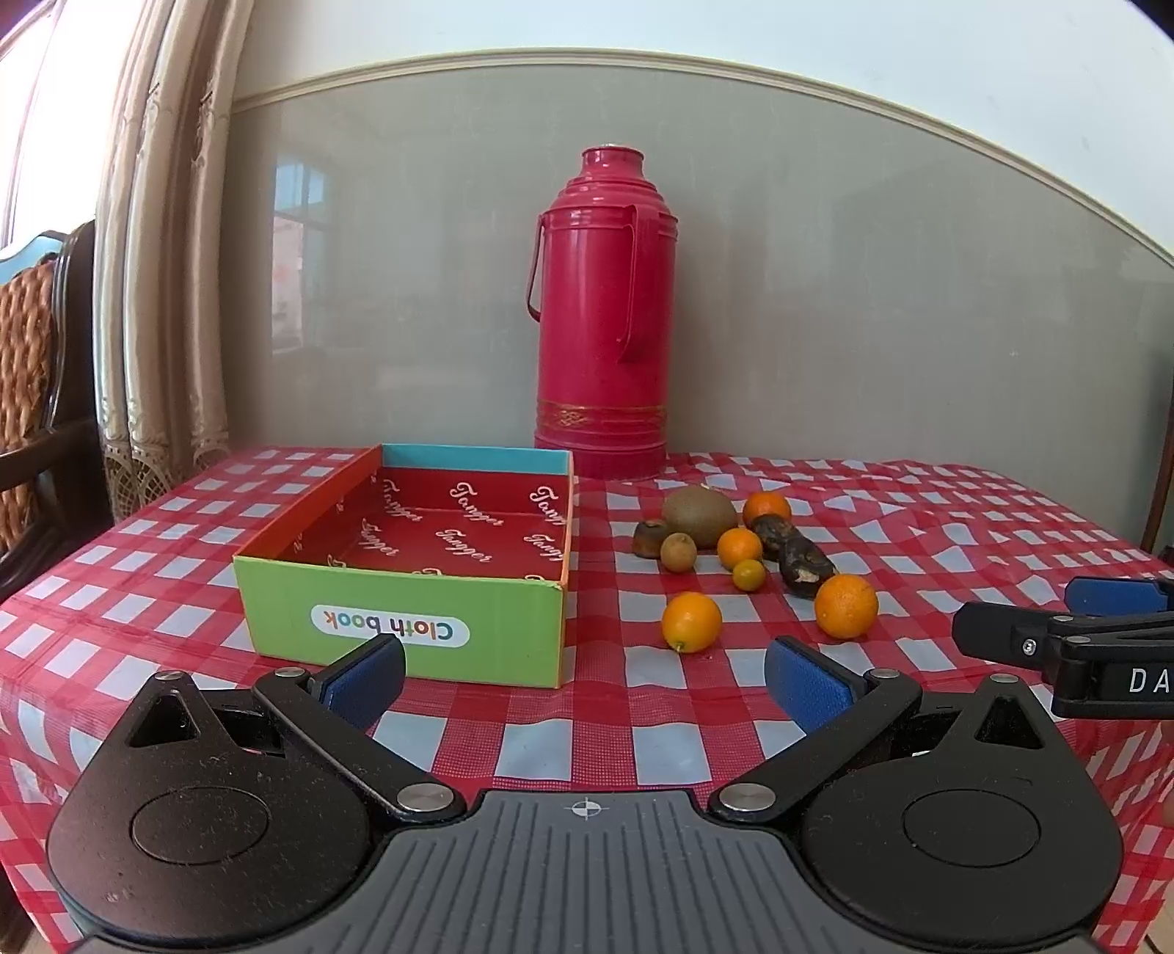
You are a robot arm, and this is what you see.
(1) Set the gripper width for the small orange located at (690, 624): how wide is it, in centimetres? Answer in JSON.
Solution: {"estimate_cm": 3.3}
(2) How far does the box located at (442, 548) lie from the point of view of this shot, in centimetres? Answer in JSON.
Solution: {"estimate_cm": 38.7}
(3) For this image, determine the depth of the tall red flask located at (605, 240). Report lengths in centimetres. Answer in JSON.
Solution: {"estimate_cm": 48.5}
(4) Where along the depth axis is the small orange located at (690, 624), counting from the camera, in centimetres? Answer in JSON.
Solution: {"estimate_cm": 27.3}
